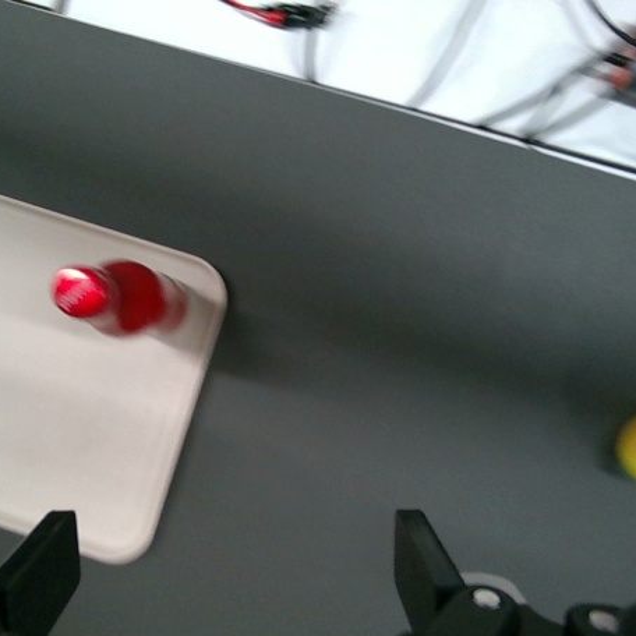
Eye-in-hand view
**how should the end effector move to reach the bottle at (120,296), relative to itself**
7.4 cm left, then 5.6 cm up, then 16.1 cm forward.

